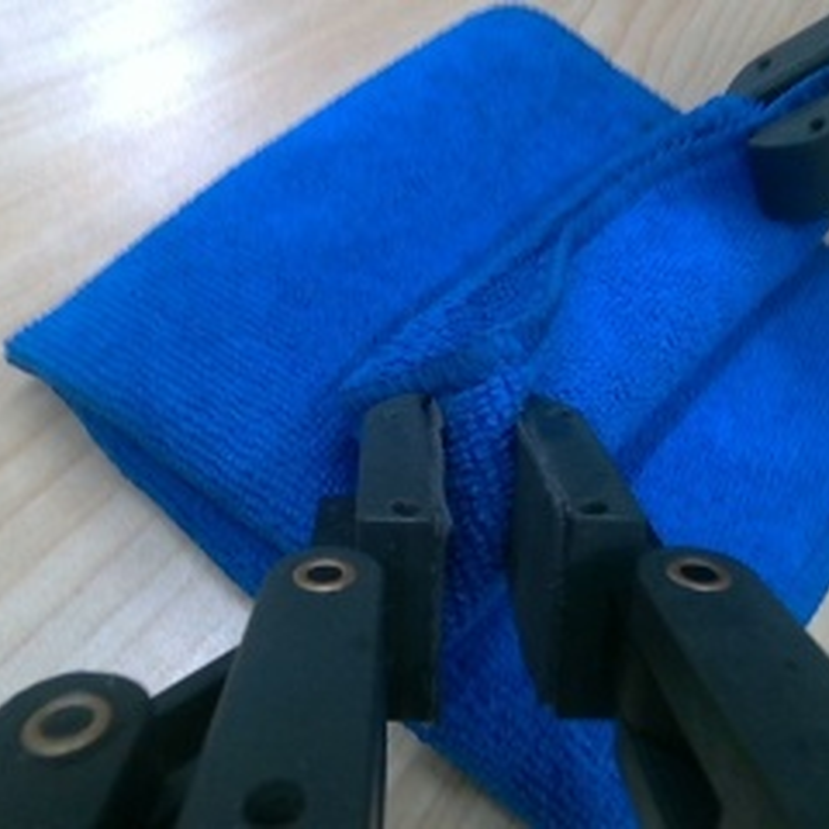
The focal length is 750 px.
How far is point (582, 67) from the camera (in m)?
0.185
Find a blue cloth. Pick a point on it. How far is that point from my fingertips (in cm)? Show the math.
Where the fingertips would meet: at (455, 464), depth ≈ 11.4 cm
Blue cloth: at (495, 240), depth ≈ 16.3 cm
Forward = object depth - fingertip depth = 16.3 - 11.4 = 4.9 cm
Right of the fingertips ≈ 1.3 cm
Down from the fingertips ≈ -4.5 cm
Total distance = √(forward² + right² + down²) = √(4.9² + 1.3² + (-4.5)²) = 6.8 cm
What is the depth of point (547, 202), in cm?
16.9
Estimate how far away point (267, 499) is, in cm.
12.3
